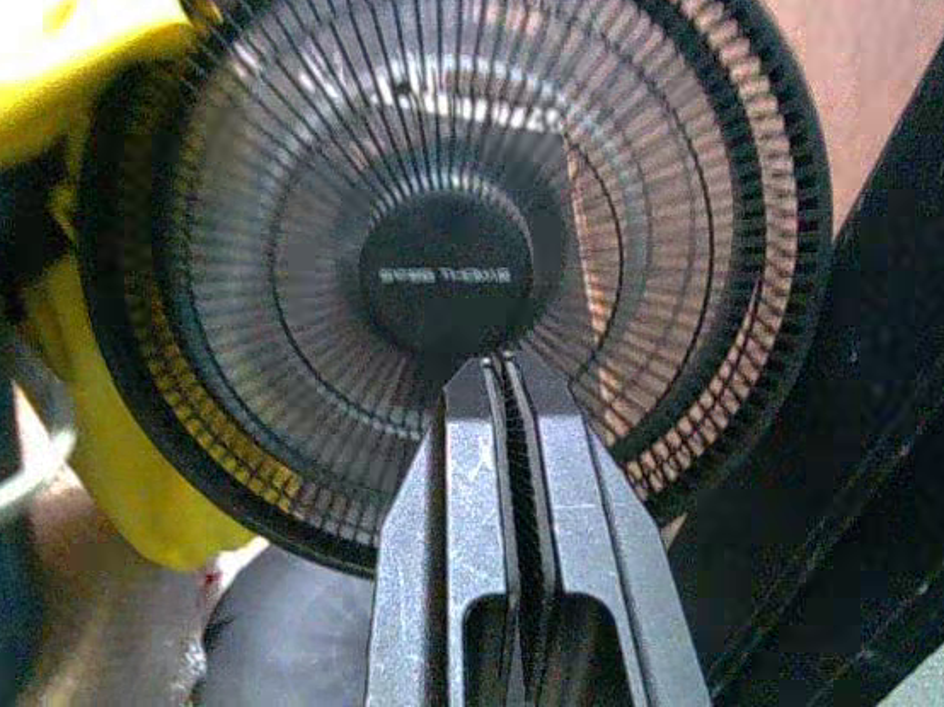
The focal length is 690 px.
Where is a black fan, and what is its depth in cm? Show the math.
Position in the image: (467, 123)
Edge pixels: (80, 230), (828, 230)
Size in the image = 828 - 80 = 748 px
True size: about 35.0 cm
Distance from the camera = focal length * true size / size in the image = 690 * 35.0 / 748 = 32.3 cm
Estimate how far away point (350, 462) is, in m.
0.340
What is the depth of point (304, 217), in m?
0.347
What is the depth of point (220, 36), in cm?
31.3
